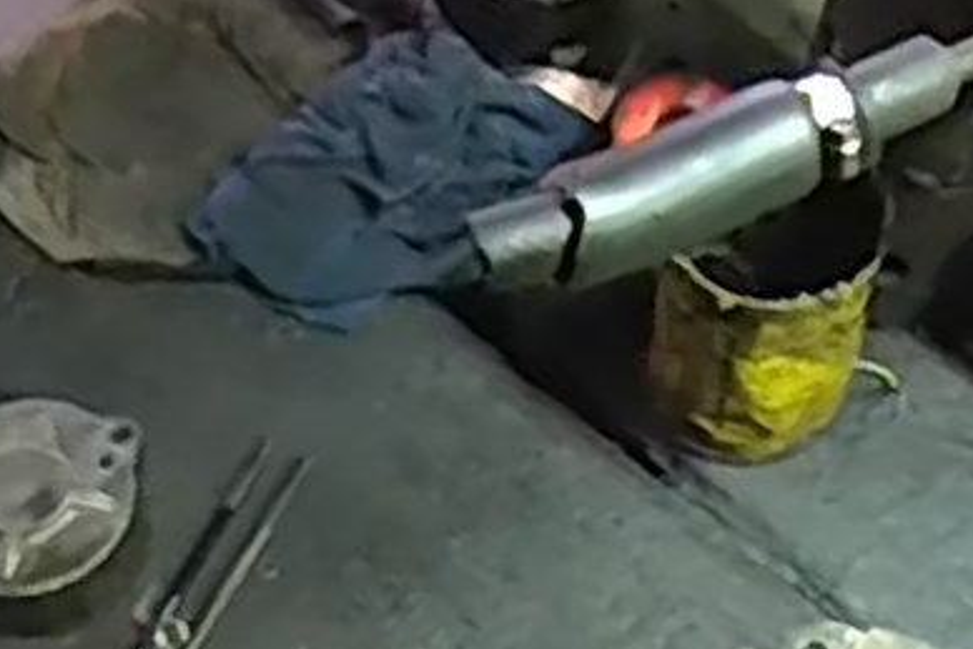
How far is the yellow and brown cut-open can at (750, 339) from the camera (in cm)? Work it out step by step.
Edges: (788, 207), (786, 457)
Actual size: about 9.0 cm
Size in pixels = sqrt((788 - 786)^2 + (457 - 207)^2) = 250 px
Focal length: about 1700 px
Depth = focal length * actual size / size in pixels = 1700 * 9.0 / 250 = 61.2 cm
